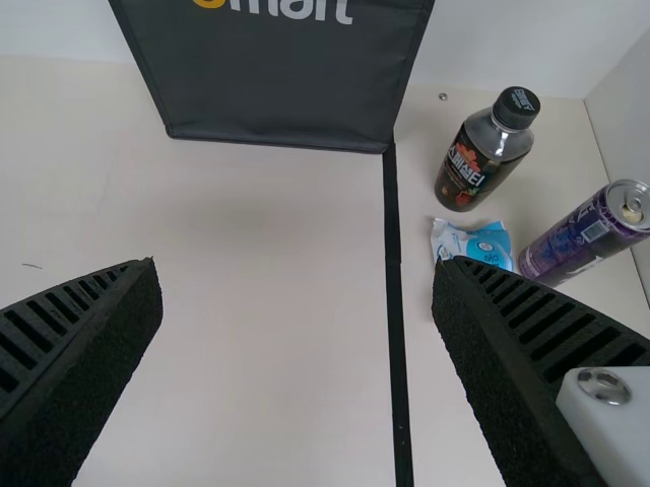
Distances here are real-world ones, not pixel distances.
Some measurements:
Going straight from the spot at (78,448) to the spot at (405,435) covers 37.9cm.
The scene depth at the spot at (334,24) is 37.9cm.
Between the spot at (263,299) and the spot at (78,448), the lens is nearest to the spot at (78,448).
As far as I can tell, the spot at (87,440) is 7.6cm from the camera.
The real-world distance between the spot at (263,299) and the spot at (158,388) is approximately 13.7cm.
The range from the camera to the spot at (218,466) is 37.4cm.
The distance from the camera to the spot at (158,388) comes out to 39.9cm.
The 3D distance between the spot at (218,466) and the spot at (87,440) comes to 34.9cm.
